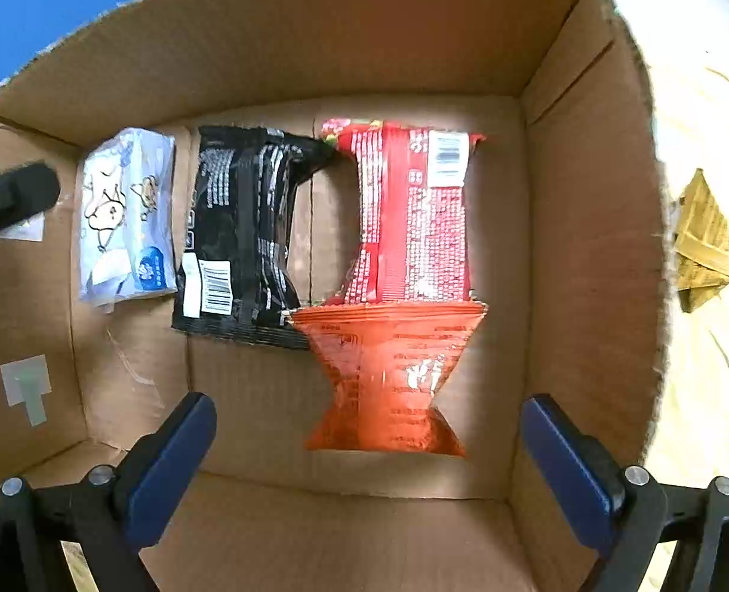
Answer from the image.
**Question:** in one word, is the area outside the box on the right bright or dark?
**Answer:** bright

**Question:** Check: the orange pack at column 388, row 376 nearer than 9 in to camera? (yes/no)
**Answer:** yes

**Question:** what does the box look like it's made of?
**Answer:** it looks like it's made of brown cardboard.

**Question:** Where along the depth axis is the black pack at column 245, row 233, counting from the camera? Answer in a sentence.
**Answer:** The camera depth at the black pack at column 245, row 233 is 7.1 in.

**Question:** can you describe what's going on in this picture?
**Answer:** a gripper with dark blue pads is positioned over an open brown box holding four small packets. one is pale with cartoon drawings, one is black, one is red and one is orange-red. outside the box there's a pale yellowish surface on the right and a bit of blue in the top left corner.

